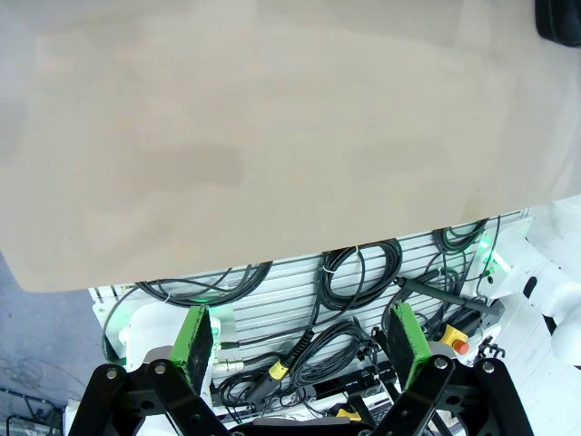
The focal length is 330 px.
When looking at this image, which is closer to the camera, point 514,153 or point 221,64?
point 221,64

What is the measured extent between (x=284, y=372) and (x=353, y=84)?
1.907 ft

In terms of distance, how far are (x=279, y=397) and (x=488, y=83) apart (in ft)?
2.535

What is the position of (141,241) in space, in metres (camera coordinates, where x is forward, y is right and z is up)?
(0.297, -0.145, -0.020)

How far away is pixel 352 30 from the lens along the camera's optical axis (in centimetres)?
25.6

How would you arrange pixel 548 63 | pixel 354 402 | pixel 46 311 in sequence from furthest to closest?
1. pixel 46 311
2. pixel 354 402
3. pixel 548 63

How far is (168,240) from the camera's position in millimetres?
306

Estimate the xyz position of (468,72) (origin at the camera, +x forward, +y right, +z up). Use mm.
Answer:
(312, 207, 171)

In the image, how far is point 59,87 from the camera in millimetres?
204

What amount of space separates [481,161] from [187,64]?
37.6 centimetres

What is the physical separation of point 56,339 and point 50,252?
5.354 ft

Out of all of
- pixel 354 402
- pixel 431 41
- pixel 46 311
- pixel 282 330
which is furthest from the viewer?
pixel 46 311

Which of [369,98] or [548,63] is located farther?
[548,63]

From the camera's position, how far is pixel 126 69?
8.62 inches

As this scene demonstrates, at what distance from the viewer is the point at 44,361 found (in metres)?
1.422

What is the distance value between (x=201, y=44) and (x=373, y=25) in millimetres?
155

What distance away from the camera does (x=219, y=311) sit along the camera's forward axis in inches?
21.47

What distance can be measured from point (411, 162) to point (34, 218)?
1.318 feet

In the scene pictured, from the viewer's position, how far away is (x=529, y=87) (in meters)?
0.350

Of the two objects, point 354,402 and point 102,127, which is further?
point 354,402

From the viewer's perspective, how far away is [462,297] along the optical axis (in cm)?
80.7

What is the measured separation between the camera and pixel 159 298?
18.82 inches

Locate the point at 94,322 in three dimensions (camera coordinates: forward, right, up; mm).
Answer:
(1405, -990, -514)
